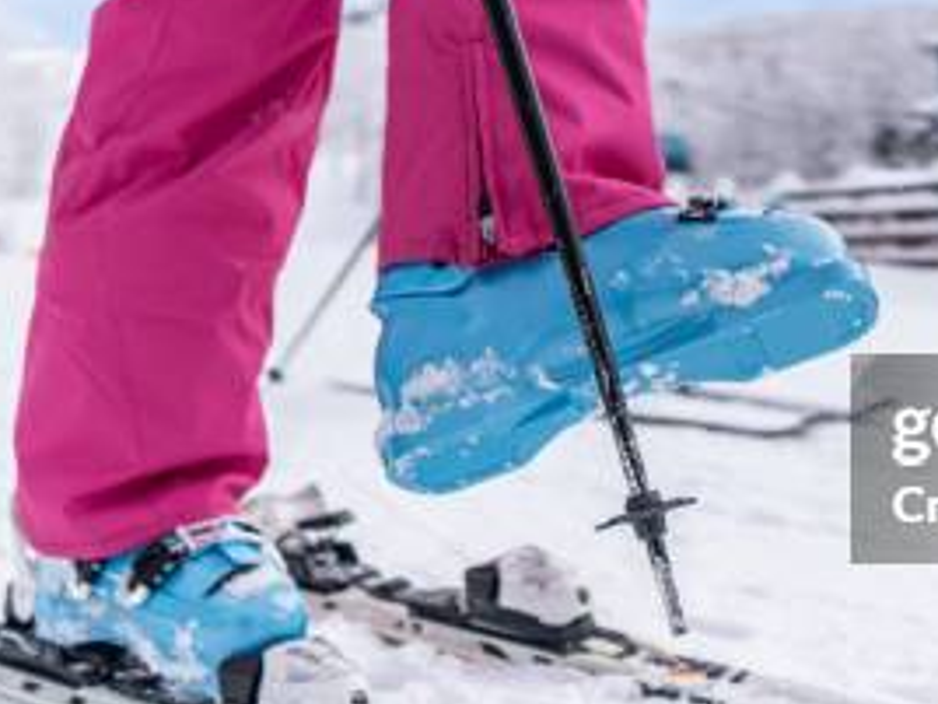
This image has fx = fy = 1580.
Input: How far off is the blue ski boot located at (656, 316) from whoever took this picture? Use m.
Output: 0.964 meters.
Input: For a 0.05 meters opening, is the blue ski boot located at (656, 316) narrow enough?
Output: Nope.
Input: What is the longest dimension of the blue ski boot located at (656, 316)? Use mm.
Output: 306 millimeters.
